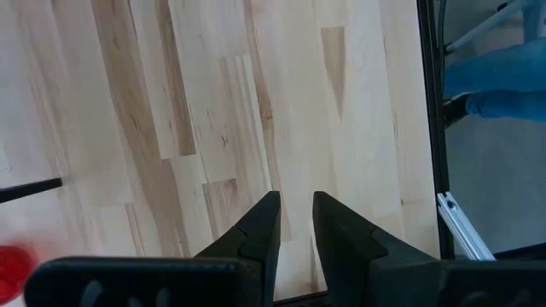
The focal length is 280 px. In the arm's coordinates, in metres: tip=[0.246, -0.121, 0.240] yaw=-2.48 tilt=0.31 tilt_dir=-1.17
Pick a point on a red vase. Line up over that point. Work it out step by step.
Red vase: pixel (15, 259)
Spot straight below the gripper: (267, 160)
Gap right in the picture ≈ -0.305 m
Gap up in the picture ≈ -0.116 m
Picture right, in the arm's axes = (cos(yaw), sin(yaw)) = (cos(-2.48), sin(-2.48)) = (-0.789, -0.614)
Picture up, in the arm's axes = (-sin(yaw), cos(yaw)) = (0.614, -0.789)
Move = gap right · picture right + gap up · picture up = -0.305 · (-0.789, -0.614) + (-0.116) · (0.614, -0.789) = (0.169, 0.279) m
New position = tip + move = (0.246, -0.121) + (0.169, 0.279) = (0.415, 0.158) m
Distance to move = √(0.169² + 0.279²) = 0.326 m
Lined up already (within 0.02 m)? 0.326 ≥ 0.02, so no
